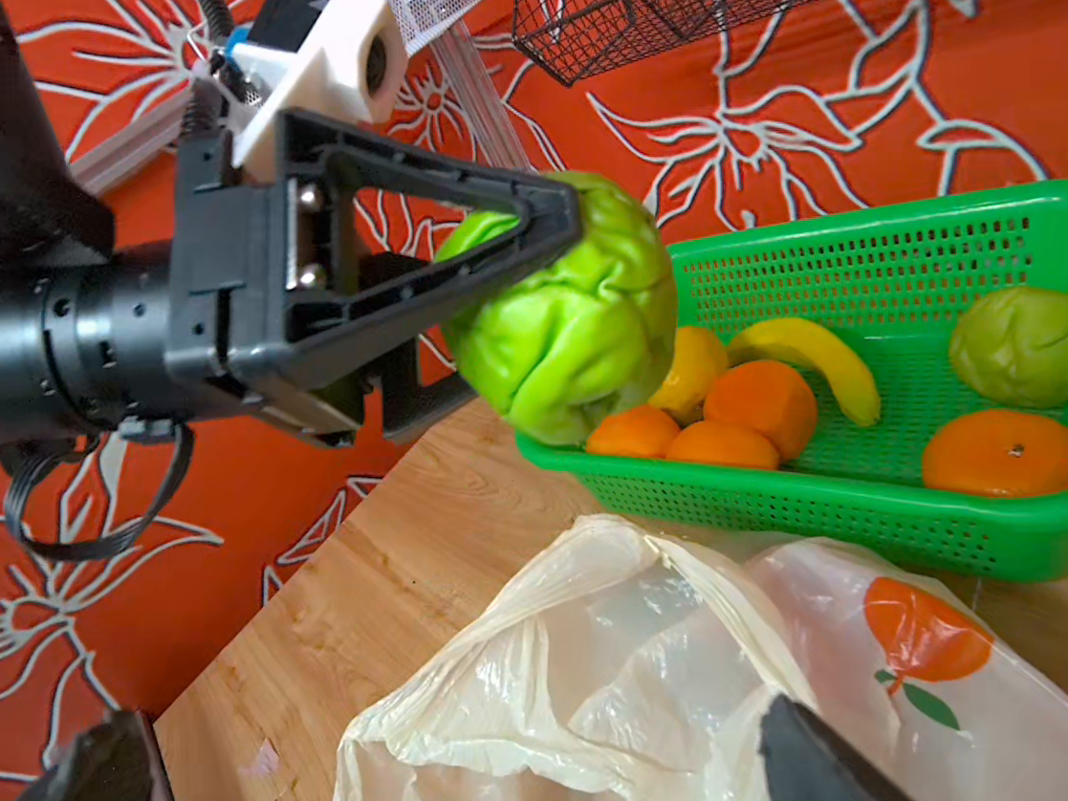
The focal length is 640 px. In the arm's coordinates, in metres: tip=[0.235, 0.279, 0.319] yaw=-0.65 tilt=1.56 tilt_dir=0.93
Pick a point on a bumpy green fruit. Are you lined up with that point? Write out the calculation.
Bumpy green fruit: at (577, 324)
Spot straight below the gripper: below the picture
Offset right in the picture ≈ 0.040 m
Offset up in the picture ≈ 0.092 m
Picture right, in the arm's axes = (cos(yaw), sin(yaw)) = (cos(-0.65), sin(-0.65)) = (0.796, -0.605)
Picture up, in the arm's axes = (-sin(yaw), cos(yaw)) = (0.605, 0.796)
Move = offset right × picture right + offset up × picture up = 0.040 × (0.796, -0.605) + 0.092 × (0.605, 0.796) = (0.087, 0.049) m
New position = tip + move = (0.235, 0.279) + (0.087, 0.049) = (0.322, 0.328) m
Distance to move = √(0.087² + 0.049²) = 0.100 m
Lined up (within 0.02 m)? 0.100 ≥ 0.02, so no
